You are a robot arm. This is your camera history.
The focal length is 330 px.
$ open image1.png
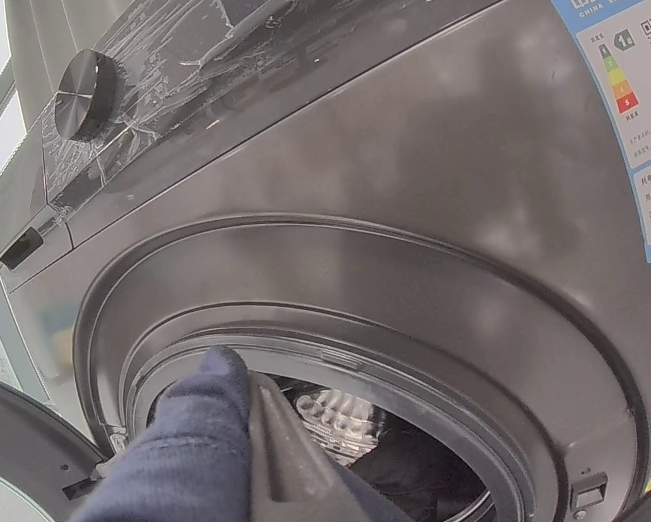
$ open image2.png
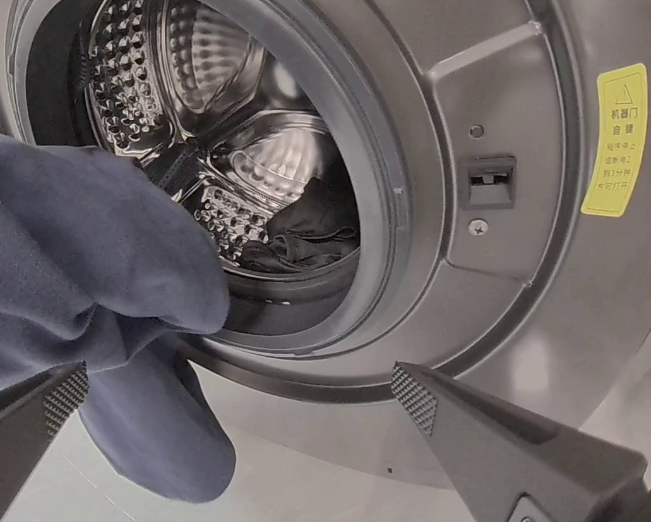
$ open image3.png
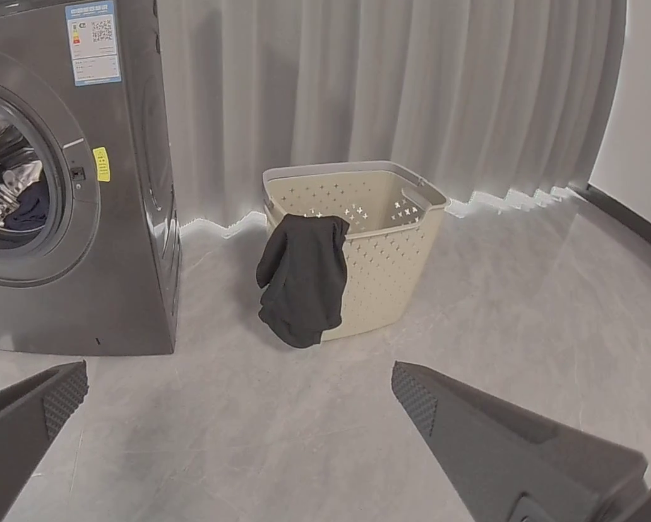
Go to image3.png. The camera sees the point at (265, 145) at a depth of 41.6 in.
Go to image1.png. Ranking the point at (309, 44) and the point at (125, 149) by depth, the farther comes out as the point at (125, 149).
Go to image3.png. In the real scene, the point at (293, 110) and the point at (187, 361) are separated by 30.6 in, point to point.
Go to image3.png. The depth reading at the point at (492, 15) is 39.4 in.
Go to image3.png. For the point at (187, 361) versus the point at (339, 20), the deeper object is the point at (339, 20).
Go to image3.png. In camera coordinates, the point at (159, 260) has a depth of 21.9 in.
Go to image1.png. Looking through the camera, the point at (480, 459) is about 6.4 in away.
